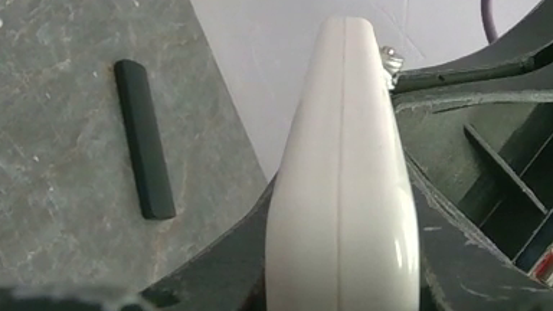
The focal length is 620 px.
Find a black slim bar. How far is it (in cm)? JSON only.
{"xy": [144, 138], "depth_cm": 55.9}
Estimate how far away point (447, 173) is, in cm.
18.7
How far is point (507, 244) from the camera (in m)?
0.206
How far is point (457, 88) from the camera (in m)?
0.189
